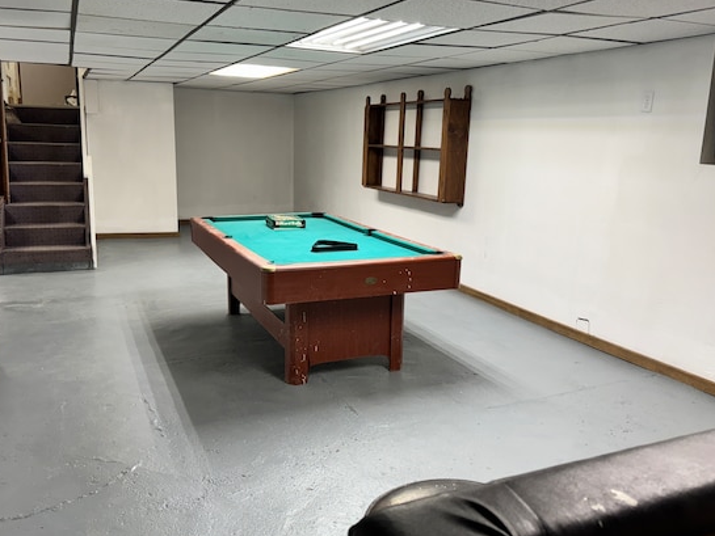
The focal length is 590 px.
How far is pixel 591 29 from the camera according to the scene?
330 centimetres

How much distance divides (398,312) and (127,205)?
5.57m

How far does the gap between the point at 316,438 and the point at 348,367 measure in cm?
96

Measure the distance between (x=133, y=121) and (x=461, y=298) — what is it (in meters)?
5.09

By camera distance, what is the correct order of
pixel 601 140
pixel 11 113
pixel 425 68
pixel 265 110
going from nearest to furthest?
pixel 601 140 < pixel 425 68 < pixel 11 113 < pixel 265 110

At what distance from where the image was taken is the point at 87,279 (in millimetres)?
5810

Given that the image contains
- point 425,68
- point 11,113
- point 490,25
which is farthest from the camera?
point 11,113

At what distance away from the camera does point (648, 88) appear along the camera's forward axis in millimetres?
3786

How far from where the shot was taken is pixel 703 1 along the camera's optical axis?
2.58m

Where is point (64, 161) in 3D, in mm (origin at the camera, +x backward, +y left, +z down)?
(-6772, 3413, -1240)

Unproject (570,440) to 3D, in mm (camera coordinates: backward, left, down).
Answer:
(-2949, -1053, 858)

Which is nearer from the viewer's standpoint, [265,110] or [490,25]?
[490,25]

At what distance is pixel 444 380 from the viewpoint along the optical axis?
12.0 ft

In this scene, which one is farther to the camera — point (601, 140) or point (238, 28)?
point (601, 140)

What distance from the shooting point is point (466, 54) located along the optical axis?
4418 mm

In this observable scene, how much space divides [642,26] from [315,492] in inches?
115

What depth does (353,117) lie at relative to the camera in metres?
7.76

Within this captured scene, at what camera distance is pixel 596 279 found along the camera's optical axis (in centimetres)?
426

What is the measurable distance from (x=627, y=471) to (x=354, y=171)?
22.7 feet

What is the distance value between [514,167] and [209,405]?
320 cm

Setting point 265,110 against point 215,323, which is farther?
point 265,110

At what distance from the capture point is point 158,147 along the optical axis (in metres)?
8.00

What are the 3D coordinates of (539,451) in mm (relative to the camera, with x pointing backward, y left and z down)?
(-2837, -870, 876)
